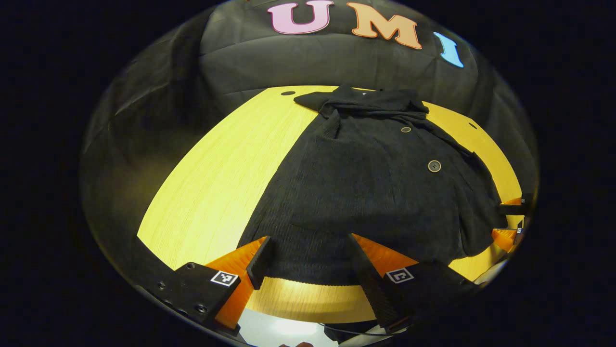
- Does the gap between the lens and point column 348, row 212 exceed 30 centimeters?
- No.
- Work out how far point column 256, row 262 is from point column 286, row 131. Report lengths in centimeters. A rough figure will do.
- 25 centimeters.
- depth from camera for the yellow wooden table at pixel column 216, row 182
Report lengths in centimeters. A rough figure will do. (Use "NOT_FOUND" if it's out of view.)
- 19 centimeters.
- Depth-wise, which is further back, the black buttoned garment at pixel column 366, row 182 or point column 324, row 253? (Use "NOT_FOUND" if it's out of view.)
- The black buttoned garment at pixel column 366, row 182.
